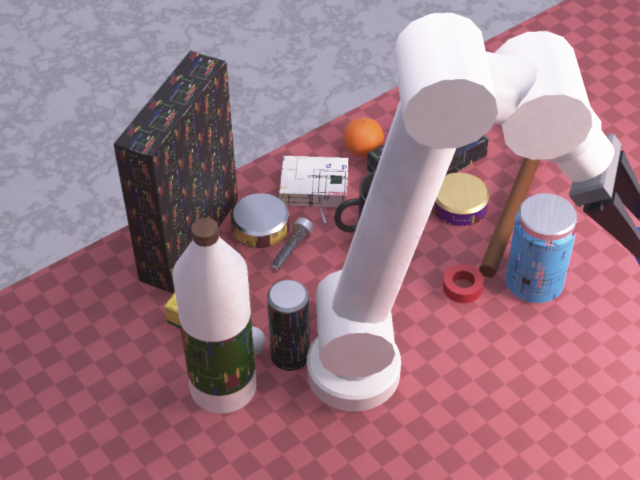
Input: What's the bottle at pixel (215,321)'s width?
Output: 0.08 metres
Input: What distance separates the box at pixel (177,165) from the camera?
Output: 1.56 metres
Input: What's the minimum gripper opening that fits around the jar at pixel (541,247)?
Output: 0.08 metres
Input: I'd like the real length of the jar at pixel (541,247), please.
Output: 0.16 metres
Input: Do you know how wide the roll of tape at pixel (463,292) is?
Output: 0.06 metres
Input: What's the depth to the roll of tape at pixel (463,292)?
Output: 1.66 metres
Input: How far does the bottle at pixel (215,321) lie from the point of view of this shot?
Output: 1.41 metres
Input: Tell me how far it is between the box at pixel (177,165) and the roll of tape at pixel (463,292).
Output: 0.43 metres
